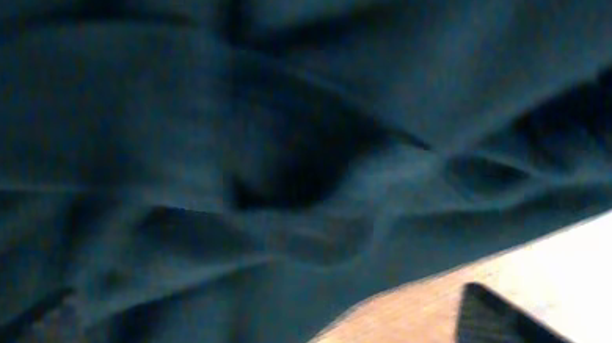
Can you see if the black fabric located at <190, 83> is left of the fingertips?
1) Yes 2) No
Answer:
1
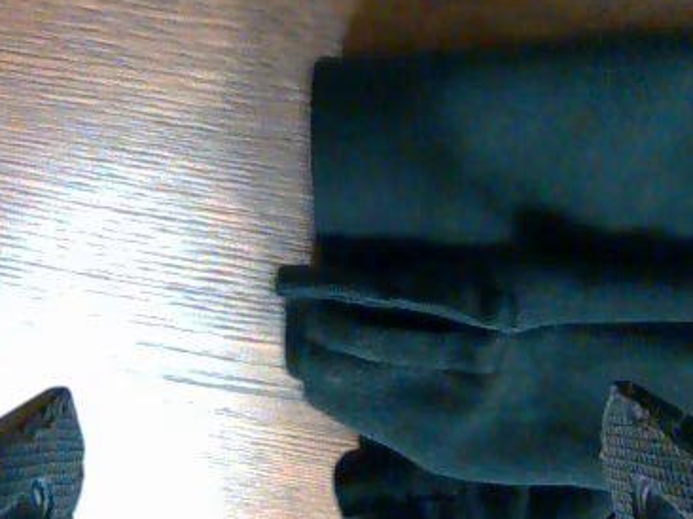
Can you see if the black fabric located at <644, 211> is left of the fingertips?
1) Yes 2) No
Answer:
2
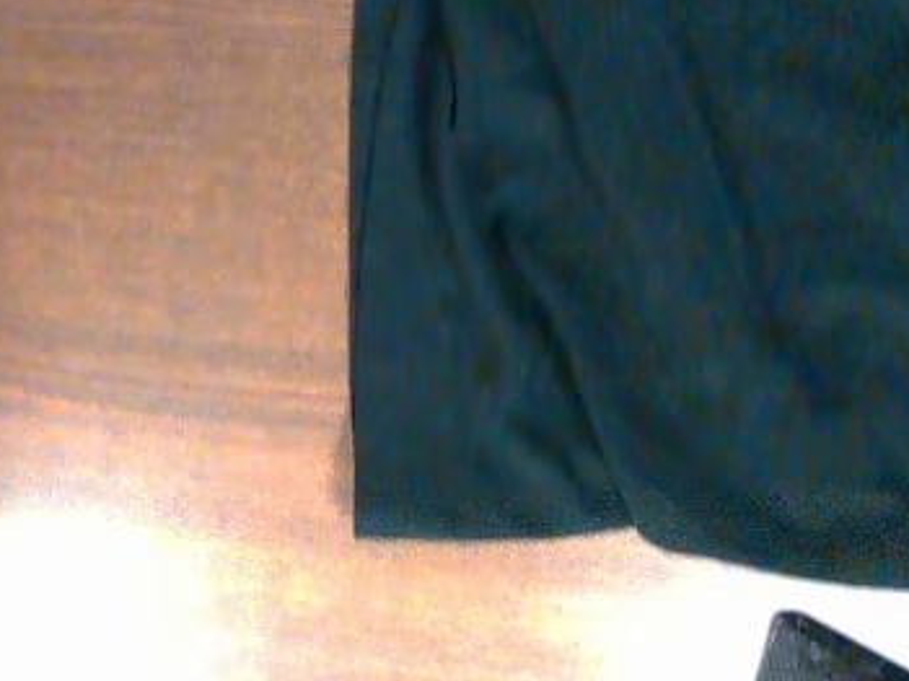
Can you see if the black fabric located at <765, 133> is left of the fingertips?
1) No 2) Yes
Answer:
1
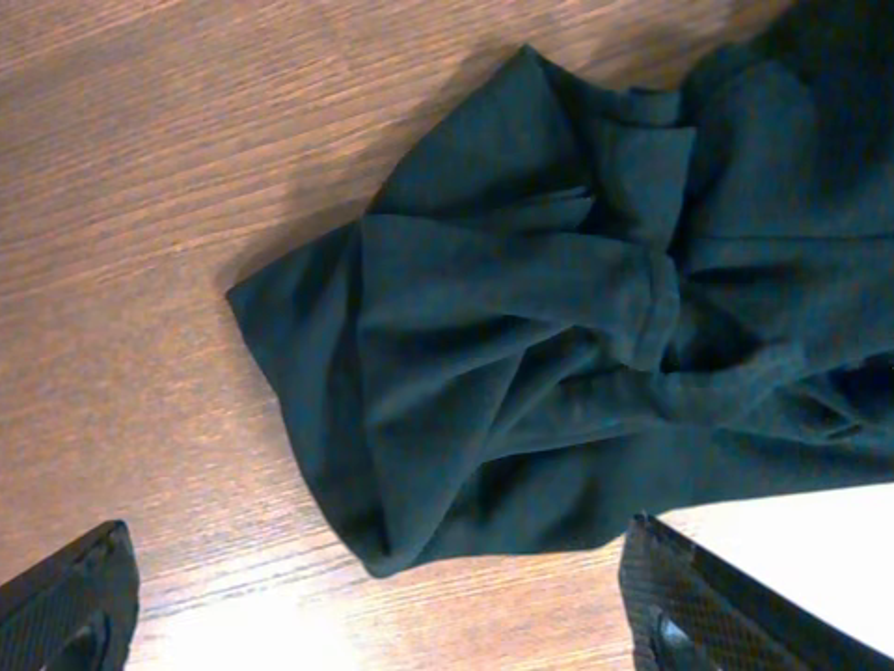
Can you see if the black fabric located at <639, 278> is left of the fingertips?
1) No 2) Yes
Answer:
1
